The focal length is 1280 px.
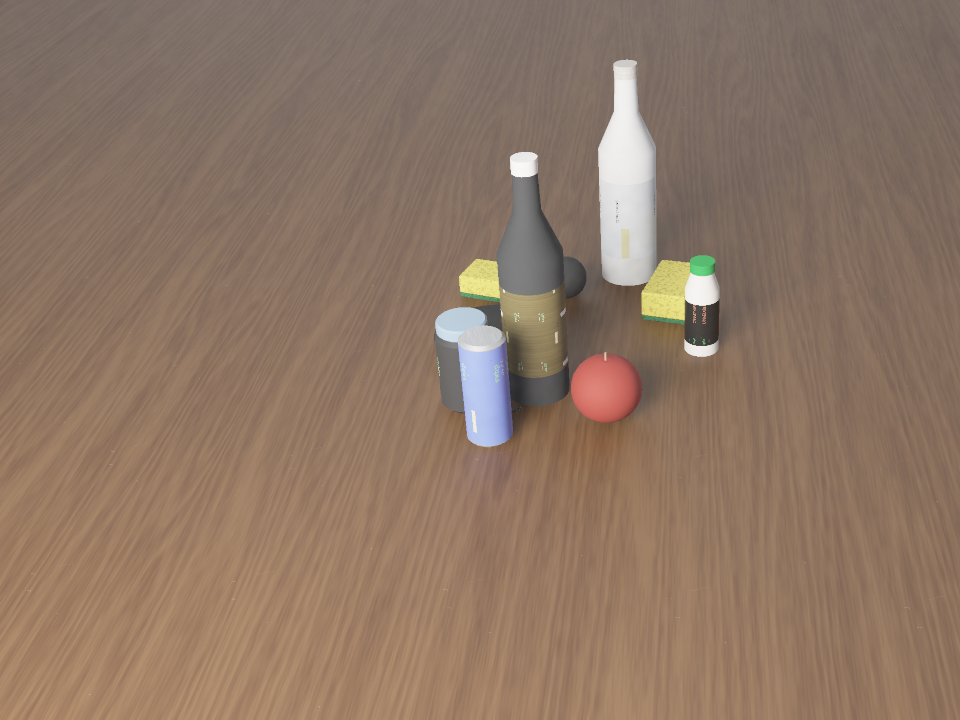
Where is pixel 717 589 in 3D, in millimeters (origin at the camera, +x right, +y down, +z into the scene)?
(228, 220, 1230)

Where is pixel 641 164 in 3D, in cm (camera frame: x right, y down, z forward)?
(21.0, -25.5, 167.1)

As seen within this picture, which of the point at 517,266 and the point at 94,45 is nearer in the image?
the point at 517,266

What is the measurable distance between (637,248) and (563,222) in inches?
9.41

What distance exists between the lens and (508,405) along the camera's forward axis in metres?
1.443

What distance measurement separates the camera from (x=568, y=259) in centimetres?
171.9

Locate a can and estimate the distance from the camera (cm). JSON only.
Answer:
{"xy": [485, 385], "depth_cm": 141.1}

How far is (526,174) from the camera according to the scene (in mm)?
1394

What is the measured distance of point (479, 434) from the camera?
4.751ft

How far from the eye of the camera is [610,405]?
4.726 feet

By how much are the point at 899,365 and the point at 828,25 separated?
1331 mm

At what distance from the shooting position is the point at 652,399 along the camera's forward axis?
4.977 feet

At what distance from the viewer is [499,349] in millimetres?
1397

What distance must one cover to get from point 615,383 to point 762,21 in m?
1.536

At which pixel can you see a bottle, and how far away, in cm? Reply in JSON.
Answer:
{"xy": [627, 187], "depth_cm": 168.5}

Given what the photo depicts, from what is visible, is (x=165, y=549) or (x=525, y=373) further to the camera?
(x=525, y=373)

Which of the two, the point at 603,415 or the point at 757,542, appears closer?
the point at 757,542

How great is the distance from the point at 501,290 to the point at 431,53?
135.6 cm

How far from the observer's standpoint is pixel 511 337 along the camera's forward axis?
58.58 inches
